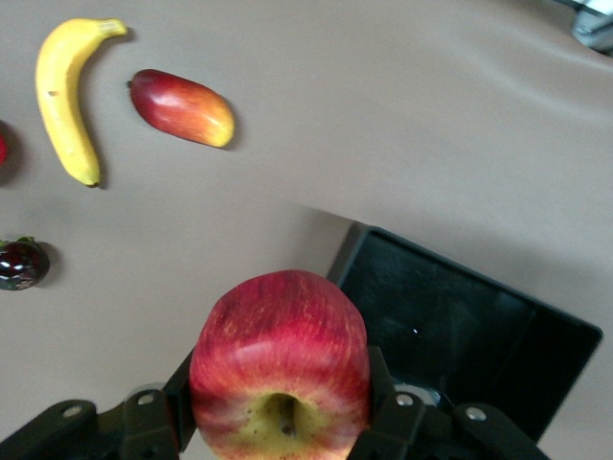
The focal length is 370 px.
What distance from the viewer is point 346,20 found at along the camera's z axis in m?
0.44

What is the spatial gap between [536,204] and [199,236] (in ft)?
1.50

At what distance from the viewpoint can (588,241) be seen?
0.52 metres

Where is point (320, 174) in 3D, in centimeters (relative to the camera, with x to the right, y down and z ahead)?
(1.4, -7.6, 47.9)

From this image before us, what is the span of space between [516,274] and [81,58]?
62.0cm

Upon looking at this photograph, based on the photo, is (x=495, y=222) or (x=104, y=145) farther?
(x=495, y=222)

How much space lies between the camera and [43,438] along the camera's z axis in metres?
0.09

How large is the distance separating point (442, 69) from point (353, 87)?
0.377 feet

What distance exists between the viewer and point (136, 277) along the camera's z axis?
0.49 m

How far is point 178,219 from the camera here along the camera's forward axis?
0.48 m

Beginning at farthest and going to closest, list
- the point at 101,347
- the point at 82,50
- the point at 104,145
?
1. the point at 101,347
2. the point at 104,145
3. the point at 82,50

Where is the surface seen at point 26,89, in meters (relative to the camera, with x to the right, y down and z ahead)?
(-0.337, -0.172, 0.439)

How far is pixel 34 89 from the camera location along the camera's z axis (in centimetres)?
43.9

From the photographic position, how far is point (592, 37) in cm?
45.8

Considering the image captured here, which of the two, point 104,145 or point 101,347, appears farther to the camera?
point 101,347

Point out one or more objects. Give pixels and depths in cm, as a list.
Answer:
- apple (281, 370): 12.0 cm
- small dark fruit (19, 264): 43.3 cm
- box (449, 316): 52.7 cm

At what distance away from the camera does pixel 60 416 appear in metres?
0.10

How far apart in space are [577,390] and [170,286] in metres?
0.63
